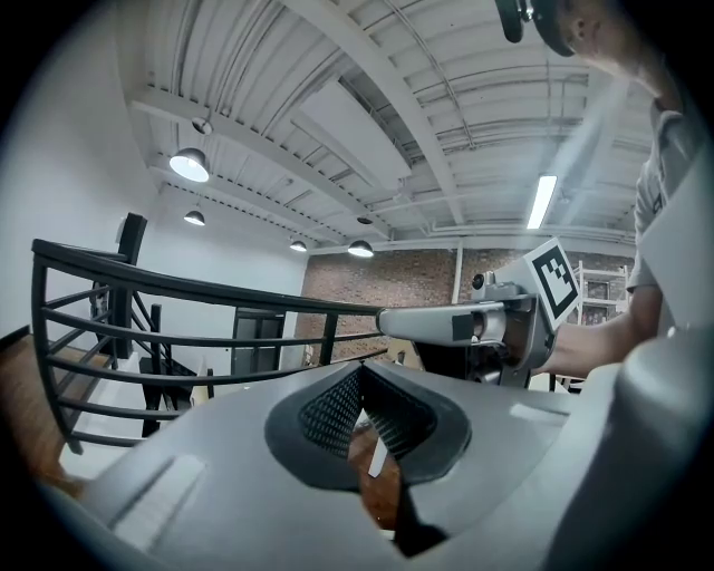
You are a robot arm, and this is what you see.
Q: what depth is pixel (248, 178) at
I need it in m. Leave out the unit.
A: 2.90
Q: what depth is pixel (466, 162) at
I need it in m. Leave out the unit.
A: 1.78
Q: what depth is pixel (463, 337) at
I need it in m. Leave out the unit.
A: 0.11
